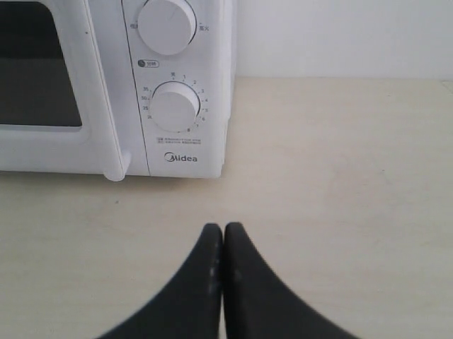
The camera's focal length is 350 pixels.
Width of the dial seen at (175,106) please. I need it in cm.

4.5 centimeters wide.

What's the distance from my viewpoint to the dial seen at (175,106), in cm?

Roughly 32.4 centimeters from the viewpoint.

